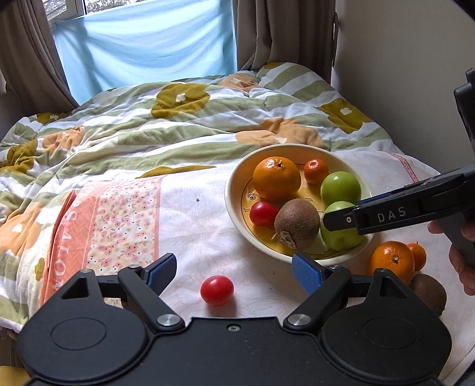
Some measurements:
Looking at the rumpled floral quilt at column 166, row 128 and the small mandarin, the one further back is the rumpled floral quilt.
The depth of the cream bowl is 0.274 m.
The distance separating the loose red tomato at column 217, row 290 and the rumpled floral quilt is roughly 0.690 m.
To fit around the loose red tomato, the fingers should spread 0.035 m.
